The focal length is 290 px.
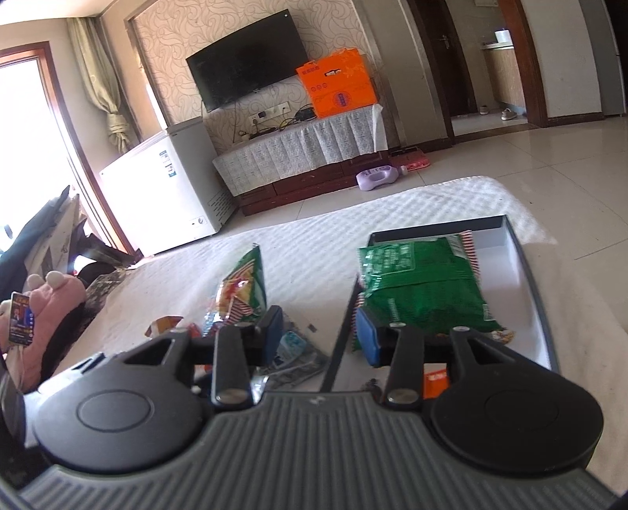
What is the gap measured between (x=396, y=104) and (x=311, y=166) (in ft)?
2.675

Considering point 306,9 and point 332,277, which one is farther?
point 306,9

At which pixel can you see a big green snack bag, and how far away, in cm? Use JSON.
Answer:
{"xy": [420, 283], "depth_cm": 22.4}

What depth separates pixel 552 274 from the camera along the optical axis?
0.232 metres

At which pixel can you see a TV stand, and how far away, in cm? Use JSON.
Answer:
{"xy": [298, 145], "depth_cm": 184.3}

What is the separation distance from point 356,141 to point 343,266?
155.1cm

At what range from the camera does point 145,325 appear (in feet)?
1.424

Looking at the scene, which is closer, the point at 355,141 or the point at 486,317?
the point at 486,317

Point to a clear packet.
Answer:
(294, 353)

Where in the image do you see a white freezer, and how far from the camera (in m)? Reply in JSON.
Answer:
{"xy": [165, 184], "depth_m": 1.871}

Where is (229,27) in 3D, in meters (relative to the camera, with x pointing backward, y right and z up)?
(-1.789, -0.727, 1.714)

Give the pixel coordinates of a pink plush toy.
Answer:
(47, 298)

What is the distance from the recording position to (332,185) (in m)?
1.972

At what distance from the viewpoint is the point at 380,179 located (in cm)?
175.9

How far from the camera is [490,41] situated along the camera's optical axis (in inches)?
93.45

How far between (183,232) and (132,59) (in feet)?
5.898

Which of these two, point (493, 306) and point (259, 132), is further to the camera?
point (259, 132)

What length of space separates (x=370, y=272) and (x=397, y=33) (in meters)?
2.156

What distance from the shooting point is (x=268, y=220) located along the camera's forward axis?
6.447 ft

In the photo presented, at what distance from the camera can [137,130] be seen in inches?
89.64

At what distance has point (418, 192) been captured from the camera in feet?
1.652

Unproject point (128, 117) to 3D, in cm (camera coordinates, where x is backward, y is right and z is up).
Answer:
(-217.4, -184.7, 119.1)

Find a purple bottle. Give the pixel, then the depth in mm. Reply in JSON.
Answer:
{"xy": [379, 175], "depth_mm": 1759}
